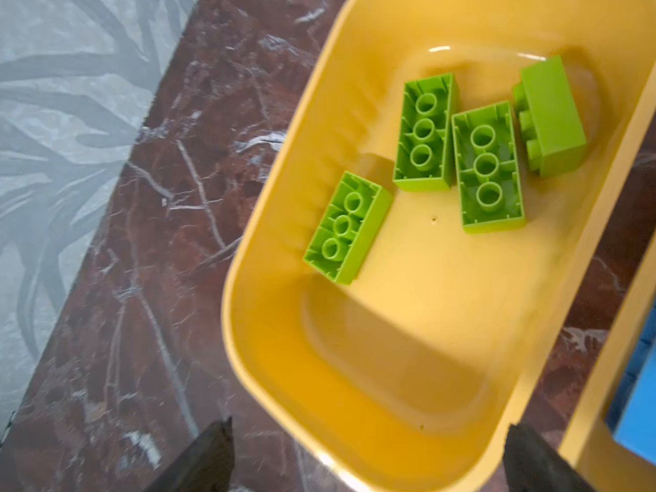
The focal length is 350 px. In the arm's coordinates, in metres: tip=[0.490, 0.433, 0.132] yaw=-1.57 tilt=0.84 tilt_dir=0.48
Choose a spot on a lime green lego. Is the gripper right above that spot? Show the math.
Lime green lego: at (361, 202)
Spot straight below the gripper: (455, 386)
Error right in the image ≈ -0.049 m
Error up in the image ≈ 0.105 m
Image right, in the arm's axes = (cos(yaw), sin(yaw)) = (cos(-1.57), sin(-1.57)) = (0.001, -1.000)
Image up, in the arm's axes = (-sin(yaw), cos(yaw)) = (1.000, 0.001)
Move = error right * image right + error up * image up = -0.049 * (0.001, -1.000) + 0.105 * (1.000, 0.001) = (0.105, 0.049) m
Target = tip + move = (0.490, 0.433) + (0.105, 0.049) = (0.595, 0.482) m
Distance to move = sqrt(0.105^2 + 0.049^2) = 0.116 m
Lined up (within 0.02 m)? 0.116 >= 0.02, so no
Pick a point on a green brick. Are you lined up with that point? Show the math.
Green brick: at (490, 196)
Spot straight below the gripper: (455, 386)
Error right in the image ≈ 0.030 m
Error up in the image ≈ 0.095 m
Image right, in the arm's axes = (cos(yaw), sin(yaw)) = (cos(-1.57), sin(-1.57)) = (0.001, -1.000)
Image up, in the arm's axes = (-sin(yaw), cos(yaw)) = (1.000, 0.001)
Move = error right * image right + error up * image up = 0.030 * (0.001, -1.000) + 0.095 * (1.000, 0.001) = (0.095, -0.030) m
Target = tip + move = (0.490, 0.433) + (0.095, -0.030) = (0.585, 0.403) m
Distance to move = sqrt(0.095^2 + (-0.030)^2) = 0.100 m
Lined up (within 0.02 m)? 0.100 >= 0.02, so no
